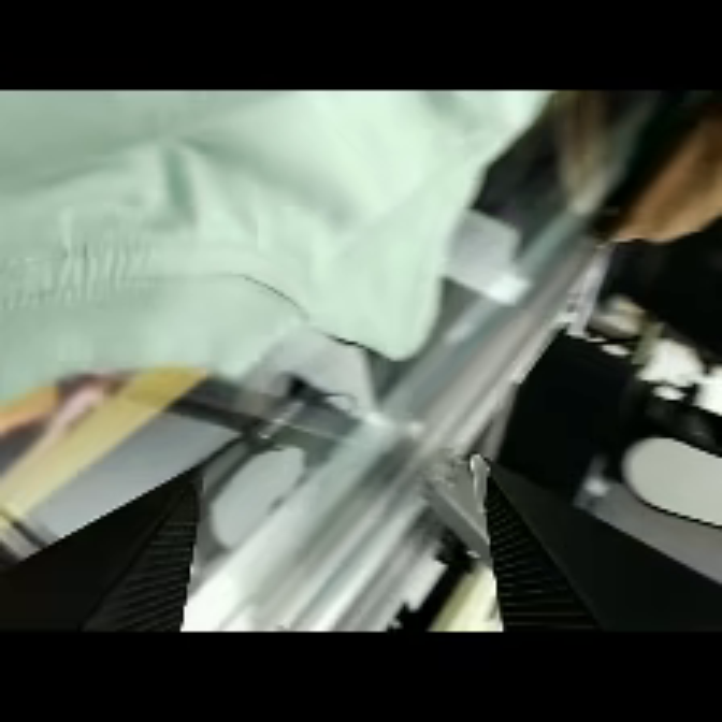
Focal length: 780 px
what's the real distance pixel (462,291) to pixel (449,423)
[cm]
9.9 centimeters
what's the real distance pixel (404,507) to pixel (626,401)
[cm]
20.7 centimeters
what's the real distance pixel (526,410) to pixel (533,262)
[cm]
11.6 centimeters
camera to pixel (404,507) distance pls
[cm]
43.9 centimeters
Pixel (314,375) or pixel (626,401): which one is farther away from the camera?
Pixel (626,401)
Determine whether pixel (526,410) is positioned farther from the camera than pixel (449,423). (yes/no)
Yes
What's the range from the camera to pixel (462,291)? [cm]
42.7 centimeters
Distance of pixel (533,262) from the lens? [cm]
52.6 centimeters
